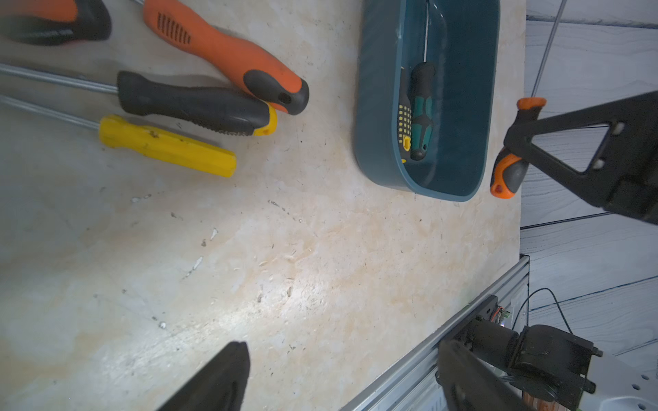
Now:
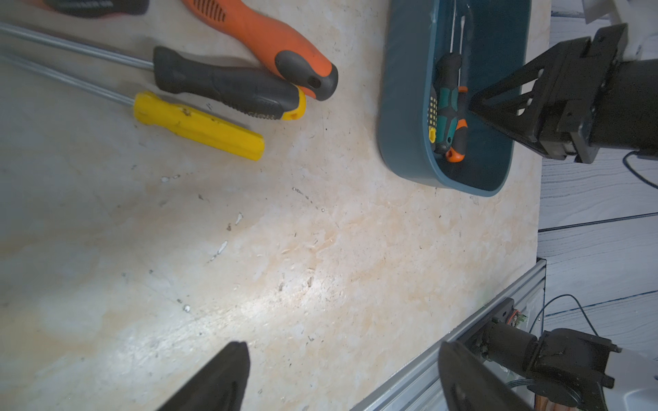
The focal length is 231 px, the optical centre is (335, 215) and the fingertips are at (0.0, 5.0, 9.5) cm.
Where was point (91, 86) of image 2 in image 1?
[54, 113]
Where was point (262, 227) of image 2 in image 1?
[238, 241]
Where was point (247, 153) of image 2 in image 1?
[219, 171]
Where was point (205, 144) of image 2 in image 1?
[175, 163]
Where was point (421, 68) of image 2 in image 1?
[389, 80]
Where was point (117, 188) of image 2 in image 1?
[86, 211]
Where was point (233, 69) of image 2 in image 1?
[201, 90]
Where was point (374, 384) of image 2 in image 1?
[359, 387]
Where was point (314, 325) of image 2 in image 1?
[295, 334]
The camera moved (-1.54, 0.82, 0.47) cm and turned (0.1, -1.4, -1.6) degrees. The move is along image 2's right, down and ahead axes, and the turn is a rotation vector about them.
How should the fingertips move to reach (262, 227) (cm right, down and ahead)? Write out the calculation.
In image 1: (238, 241)
Lens distortion: small
Without the rotation = (238, 241) rotated by (-0.1, 1.4, 1.6) degrees = (244, 239)
Parallax in x = 244 − 262 = -18 px
Pixels from centre = 244 − 335 = -91 px
Depth = (focal length × move right − pixels from centre × move ahead) ÷ parallax = (231 × (-1.54) − (-91) × 0.47) ÷ (-18) = (-355.74 − (-42.77)) ÷ (-18) = -312.97 ÷ (-18) = 17.4 cm
Right of the camera = (x − centre x) × depth ÷ focal length = (262 − 335) × 17.4 ÷ 231 = -5.5 cm
Down from the camera = (y − centre y) × depth ÷ focal length = (227 − 215) × 17.4 ÷ 231 = 0.9 cm
From the fingertips = (right, down, depth) − fingertips = (-5.5, 0.9, 17.4) − (0.0, 5.0, 9.5) = (-5.5, -4.1, 7.9) cm
If I closed now, would that point be between the fingertips? no
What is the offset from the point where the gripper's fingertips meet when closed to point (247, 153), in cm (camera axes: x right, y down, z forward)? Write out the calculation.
In image 1: (219, 171)
Lens distortion: small
Without the rotation = (219, 171) rotated by (-0.1, 1.4, 1.6) degrees = (227, 169)
Parallax in x = 227 − 247 = -20 px
Pixels from centre = 227 − 335 = -108 px
Depth = (focal length × move right − pixels from centre × move ahead) ÷ parallax = (231 × (-1.54) − (-108) × 0.47) ÷ (-20) = (-355.74 − (-50.76)) ÷ (-20) = -304.98 ÷ (-20) = 15.2 cm
Right of the camera ≈ -5.8 cm
Down from the camera ≈ -3.8 cm
From the fingertips = (right, down, depth) − fingertips = (-5.8, -3.8, 15.2) − (0.0, 5.0, 9.5) = (-5.8, -8.8, 5.7) cm
If I closed now, would that point be between the fingertips? no
